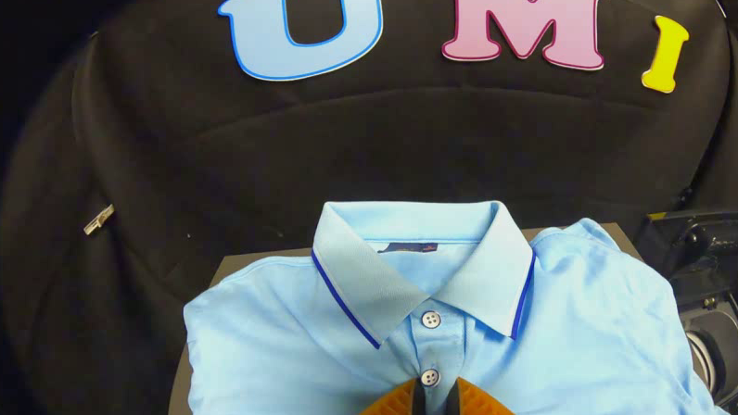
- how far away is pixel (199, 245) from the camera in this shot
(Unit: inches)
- 31.9 in.
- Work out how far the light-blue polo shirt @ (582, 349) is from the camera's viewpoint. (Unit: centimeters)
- Approximately 12.0 cm.
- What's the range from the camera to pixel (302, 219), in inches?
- Estimated at 29.9 in.
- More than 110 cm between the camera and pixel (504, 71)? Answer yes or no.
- no
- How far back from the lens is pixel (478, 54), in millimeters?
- About 512 mm.
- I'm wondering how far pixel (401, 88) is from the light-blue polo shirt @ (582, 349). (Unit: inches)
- Estimated: 22.9 in.
